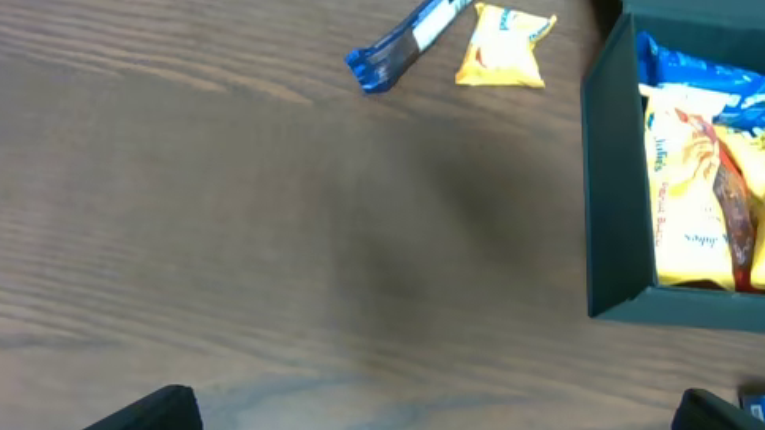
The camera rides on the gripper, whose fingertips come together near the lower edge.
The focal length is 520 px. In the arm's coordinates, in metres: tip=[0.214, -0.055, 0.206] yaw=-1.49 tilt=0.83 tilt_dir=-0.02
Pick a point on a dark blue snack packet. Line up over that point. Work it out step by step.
Dark blue snack packet: at (376, 62)
Where the gripper would land: (390, 426)
Offset right in the image ≈ -0.018 m
Offset up in the image ≈ 0.236 m
Image right, in the arm's axes = (cos(yaw), sin(yaw)) = (cos(-1.49), sin(-1.49)) = (0.081, -0.997)
Image up, in the arm's axes = (-sin(yaw), cos(yaw)) = (0.997, 0.081)
Move = offset right × image right + offset up × image up = -0.018 × (0.081, -0.997) + 0.236 × (0.997, 0.081) = (0.234, 0.037) m
Goal = tip + move = (0.214, -0.055) + (0.234, 0.037) = (0.448, -0.018) m
Length of the move = √(0.234² + 0.037²) = 0.237 m
Already lined up (within 0.02 m)? 0.237 ≥ 0.02, so no
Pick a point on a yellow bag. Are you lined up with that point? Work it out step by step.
Yellow bag: at (704, 231)
Where the gripper would land: (390, 426)
Offset right in the image ≈ 0.165 m
Offset up in the image ≈ 0.100 m
Image right, in the arm's axes = (cos(yaw), sin(yaw)) = (cos(-1.49), sin(-1.49)) = (0.081, -0.997)
Image up, in the arm's axes = (-sin(yaw), cos(yaw)) = (0.997, 0.081)
Move = offset right × image right + offset up × image up = 0.165 × (0.081, -0.997) + 0.100 × (0.997, 0.081) = (0.113, -0.156) m
Goal = tip + move = (0.214, -0.055) + (0.113, -0.156) = (0.327, -0.211) m
Length of the move = √(0.113² + (-0.156)²) = 0.193 m
Lined up (within 0.02 m)? 0.193 ≥ 0.02, so no
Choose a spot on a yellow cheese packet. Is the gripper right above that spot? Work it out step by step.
Yellow cheese packet: at (500, 65)
Where the gripper would land: (390, 426)
Offset right in the image ≈ 0.069 m
Offset up in the image ≈ 0.241 m
Image right, in the arm's axes = (cos(yaw), sin(yaw)) = (cos(-1.49), sin(-1.49)) = (0.081, -0.997)
Image up, in the arm's axes = (-sin(yaw), cos(yaw)) = (0.997, 0.081)
Move = offset right × image right + offset up × image up = 0.069 × (0.081, -0.997) + 0.241 × (0.997, 0.081) = (0.246, -0.049) m
Goal = tip + move = (0.214, -0.055) + (0.246, -0.049) = (0.460, -0.104) m
Length of the move = √(0.246² + (-0.049)²) = 0.251 m
Lined up (within 0.02 m)? 0.251 ≥ 0.02, so no
